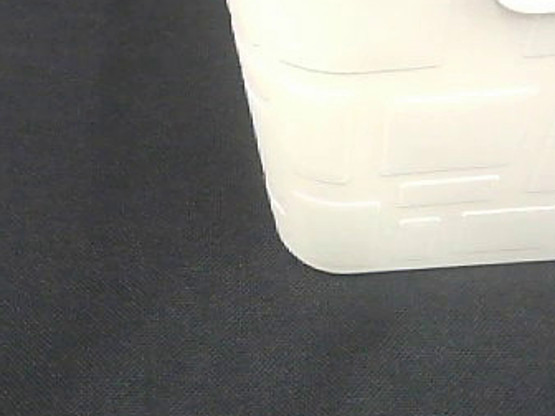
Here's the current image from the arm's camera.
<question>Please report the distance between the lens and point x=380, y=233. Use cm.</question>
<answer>33.0 cm</answer>
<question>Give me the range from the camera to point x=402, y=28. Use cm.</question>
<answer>22.6 cm</answer>
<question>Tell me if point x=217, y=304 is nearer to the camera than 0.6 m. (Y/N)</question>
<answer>Y</answer>
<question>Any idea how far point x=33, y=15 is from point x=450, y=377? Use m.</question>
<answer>0.305 m</answer>
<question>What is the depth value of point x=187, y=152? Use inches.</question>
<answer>15.9 in</answer>
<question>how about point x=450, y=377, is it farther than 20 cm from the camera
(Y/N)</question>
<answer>Y</answer>
